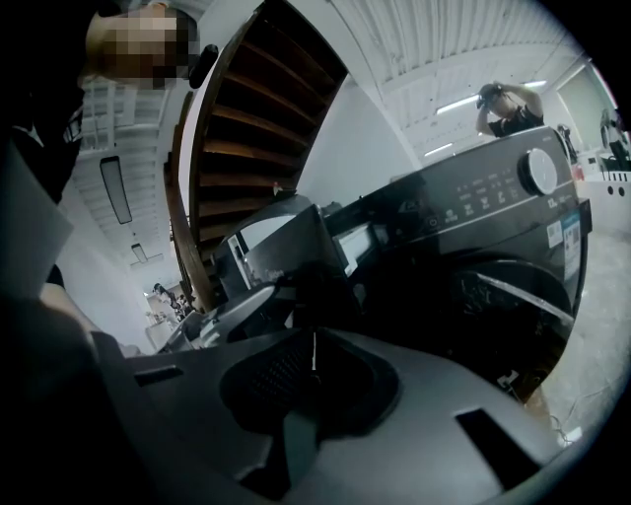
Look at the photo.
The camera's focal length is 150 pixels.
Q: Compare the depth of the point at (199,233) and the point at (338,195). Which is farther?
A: the point at (338,195)
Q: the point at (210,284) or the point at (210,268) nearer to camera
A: the point at (210,284)
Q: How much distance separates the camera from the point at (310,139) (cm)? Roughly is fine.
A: 156 centimetres
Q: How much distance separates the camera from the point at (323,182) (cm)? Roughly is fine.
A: 172 centimetres
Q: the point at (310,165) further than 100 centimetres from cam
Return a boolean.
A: true
